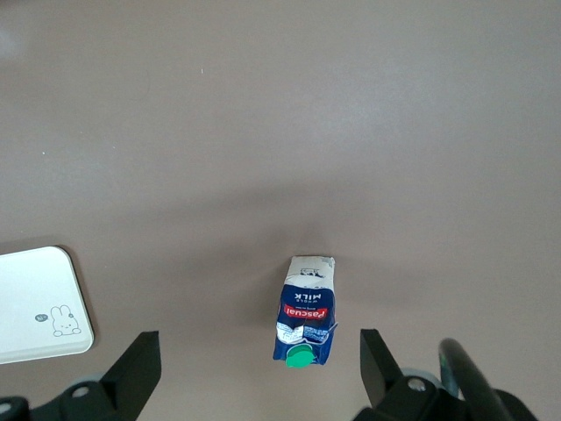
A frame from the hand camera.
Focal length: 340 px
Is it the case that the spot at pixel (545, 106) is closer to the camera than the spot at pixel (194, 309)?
Yes.

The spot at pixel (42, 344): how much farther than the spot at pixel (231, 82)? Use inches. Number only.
4.8

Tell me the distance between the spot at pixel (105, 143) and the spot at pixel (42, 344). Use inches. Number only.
16.8

